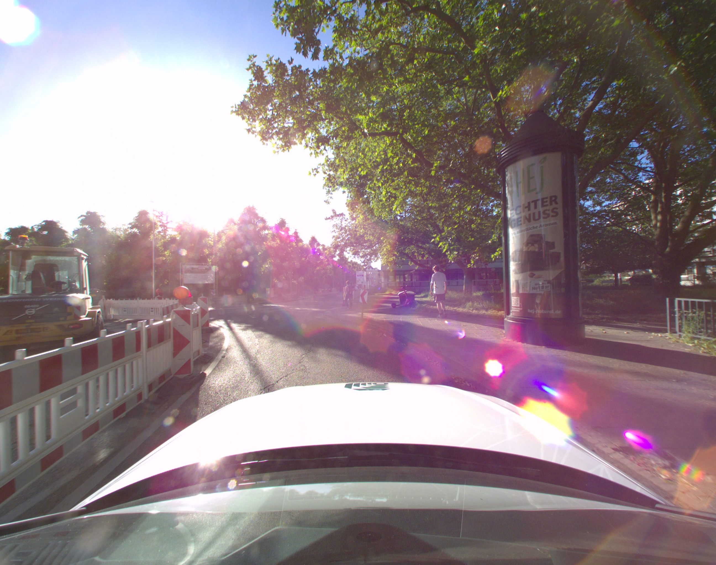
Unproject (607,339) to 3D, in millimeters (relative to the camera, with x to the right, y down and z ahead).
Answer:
(5469, 1290, 5994)

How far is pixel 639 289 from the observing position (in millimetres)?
21057

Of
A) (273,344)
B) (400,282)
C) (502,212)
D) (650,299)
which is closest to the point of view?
(502,212)

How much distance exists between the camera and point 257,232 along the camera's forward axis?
2715cm

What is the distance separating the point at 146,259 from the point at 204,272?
11.6 m

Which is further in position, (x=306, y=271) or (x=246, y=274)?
(x=306, y=271)

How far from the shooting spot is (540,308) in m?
5.64

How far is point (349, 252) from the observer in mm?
35351

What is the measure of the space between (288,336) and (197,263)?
19.6 meters

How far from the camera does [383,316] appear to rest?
35.5 ft

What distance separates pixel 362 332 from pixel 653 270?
15612 mm

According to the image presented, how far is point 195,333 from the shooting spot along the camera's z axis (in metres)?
4.32

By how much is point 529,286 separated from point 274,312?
12.6m

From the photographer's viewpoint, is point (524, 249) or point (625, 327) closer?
point (524, 249)

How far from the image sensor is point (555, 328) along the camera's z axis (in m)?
5.46

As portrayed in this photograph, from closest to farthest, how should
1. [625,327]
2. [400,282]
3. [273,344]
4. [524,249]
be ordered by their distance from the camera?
[524,249] < [273,344] < [625,327] < [400,282]

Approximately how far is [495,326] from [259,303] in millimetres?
21905

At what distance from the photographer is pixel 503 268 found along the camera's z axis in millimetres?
6374

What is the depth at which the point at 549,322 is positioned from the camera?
18.2 feet

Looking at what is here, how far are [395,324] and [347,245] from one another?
64.5ft

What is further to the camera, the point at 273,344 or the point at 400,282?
the point at 400,282

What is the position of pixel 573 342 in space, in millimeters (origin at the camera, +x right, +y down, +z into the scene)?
(4285, 1231, 5444)

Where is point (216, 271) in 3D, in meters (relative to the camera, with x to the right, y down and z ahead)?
(-12.95, -0.85, 23.62)
